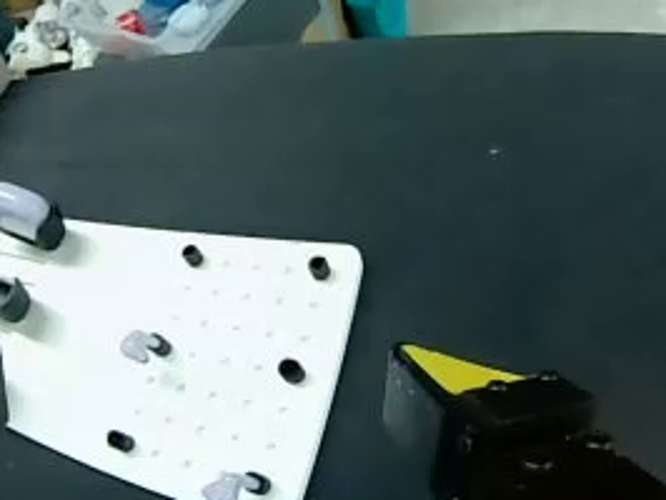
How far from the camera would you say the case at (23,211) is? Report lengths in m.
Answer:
Approximately 0.304 m
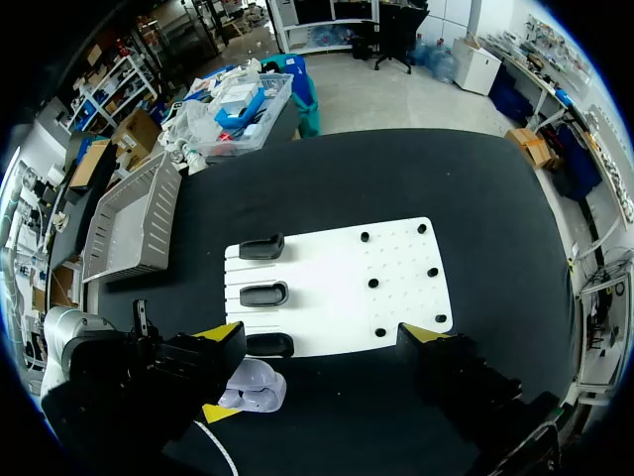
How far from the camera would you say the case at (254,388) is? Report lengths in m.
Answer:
Approximately 0.102 m
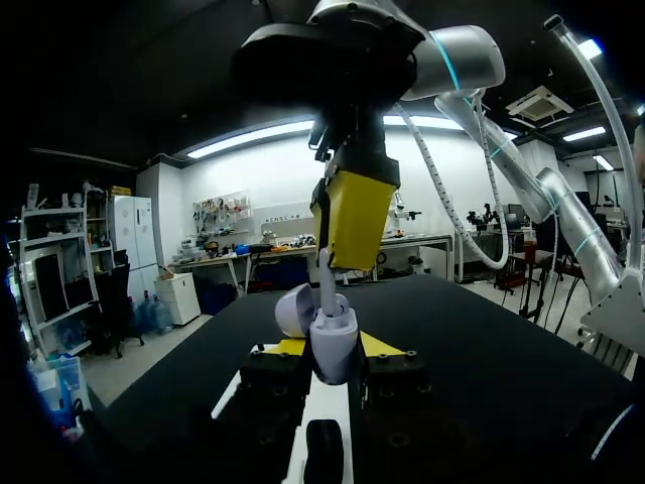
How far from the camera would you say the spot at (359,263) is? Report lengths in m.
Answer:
Approximately 0.088 m
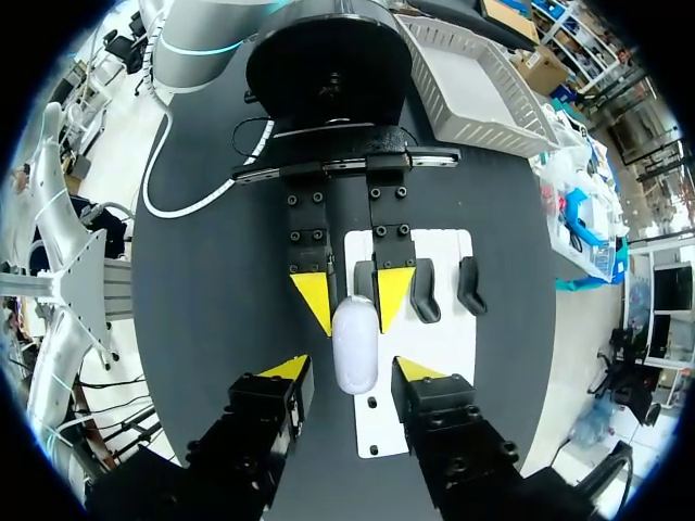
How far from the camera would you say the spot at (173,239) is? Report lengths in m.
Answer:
Approximately 0.250 m
